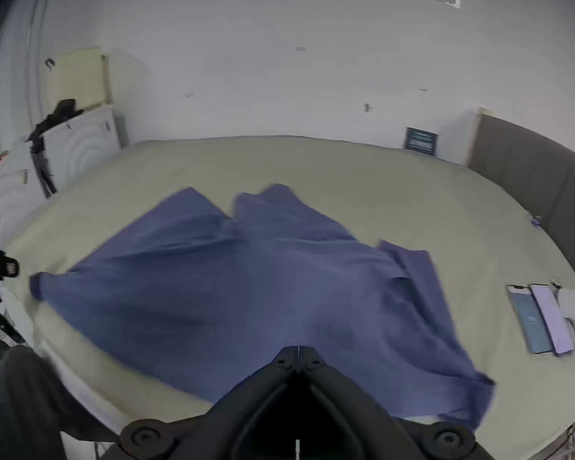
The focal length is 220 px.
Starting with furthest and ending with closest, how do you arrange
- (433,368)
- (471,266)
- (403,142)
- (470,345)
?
(403,142)
(471,266)
(470,345)
(433,368)

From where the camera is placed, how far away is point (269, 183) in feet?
1.772

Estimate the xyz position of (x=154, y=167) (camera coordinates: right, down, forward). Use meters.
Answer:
(-0.496, -0.241, 0.717)

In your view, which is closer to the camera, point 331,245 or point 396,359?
point 396,359

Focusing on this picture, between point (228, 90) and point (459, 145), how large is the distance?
4.187 feet

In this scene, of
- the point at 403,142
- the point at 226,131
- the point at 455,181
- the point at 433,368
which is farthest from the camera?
the point at 226,131

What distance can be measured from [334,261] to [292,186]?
281 mm

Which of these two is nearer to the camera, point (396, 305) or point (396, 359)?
point (396, 359)

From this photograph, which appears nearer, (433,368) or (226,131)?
(433,368)

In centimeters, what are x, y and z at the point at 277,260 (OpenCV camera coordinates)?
(-1.4, 4.2, 29.9)

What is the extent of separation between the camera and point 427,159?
0.840 meters

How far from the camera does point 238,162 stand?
69.2 cm

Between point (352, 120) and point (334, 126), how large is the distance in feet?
0.314

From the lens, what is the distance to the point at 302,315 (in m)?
0.236

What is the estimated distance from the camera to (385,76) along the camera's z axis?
0.838 metres

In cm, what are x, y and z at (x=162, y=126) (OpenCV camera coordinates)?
(-81.2, -69.0, 120.1)

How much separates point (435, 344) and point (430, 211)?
350mm

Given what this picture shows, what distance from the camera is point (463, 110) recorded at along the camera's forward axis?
0.794 metres

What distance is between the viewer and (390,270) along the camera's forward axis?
270 mm

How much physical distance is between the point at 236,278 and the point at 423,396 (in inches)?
10.25

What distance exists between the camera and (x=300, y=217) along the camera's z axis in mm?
391

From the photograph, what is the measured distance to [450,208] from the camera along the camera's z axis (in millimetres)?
455

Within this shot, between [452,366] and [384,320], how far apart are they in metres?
0.098
